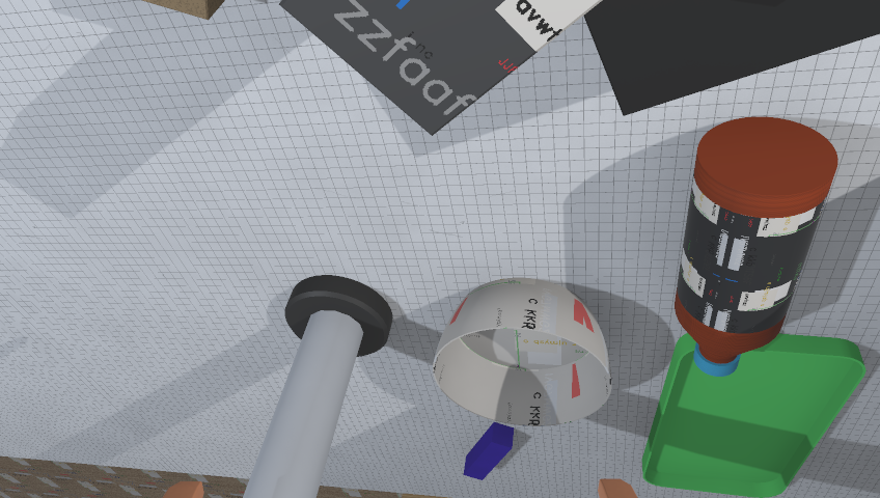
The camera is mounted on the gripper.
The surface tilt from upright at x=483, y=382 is 12 degrees.
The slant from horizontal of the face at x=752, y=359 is 0 degrees.
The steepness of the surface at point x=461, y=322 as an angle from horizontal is 83 degrees.
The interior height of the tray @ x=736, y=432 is 0.015 metres.
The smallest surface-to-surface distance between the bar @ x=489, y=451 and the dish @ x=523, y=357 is 0.106 metres.
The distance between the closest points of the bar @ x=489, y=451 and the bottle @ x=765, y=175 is 0.236 metres.
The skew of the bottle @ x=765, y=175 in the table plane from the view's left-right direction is 81 degrees.
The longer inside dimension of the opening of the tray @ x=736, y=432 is 0.243 metres.
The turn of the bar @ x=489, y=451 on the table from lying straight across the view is 73 degrees.
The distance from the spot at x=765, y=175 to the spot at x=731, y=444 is 0.375 metres.
